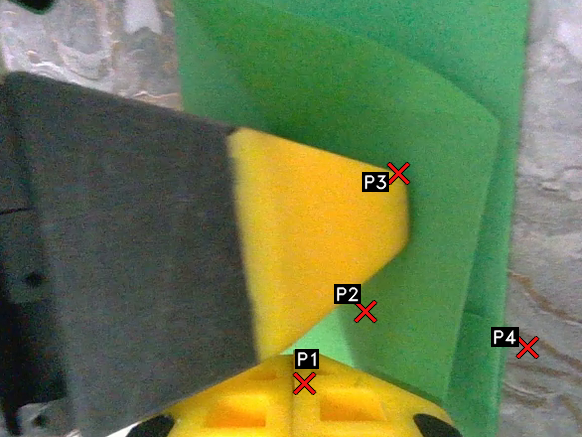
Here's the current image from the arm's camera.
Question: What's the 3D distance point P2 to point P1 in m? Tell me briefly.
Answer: Just about 0.031 m.

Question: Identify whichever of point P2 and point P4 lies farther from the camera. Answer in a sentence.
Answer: It's point P2.

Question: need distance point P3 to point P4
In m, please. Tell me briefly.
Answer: Approximately 0.044 m.

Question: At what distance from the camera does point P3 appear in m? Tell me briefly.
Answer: Depth: 0.084 m.

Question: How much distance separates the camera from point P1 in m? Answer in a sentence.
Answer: I'd say 0.074 m.

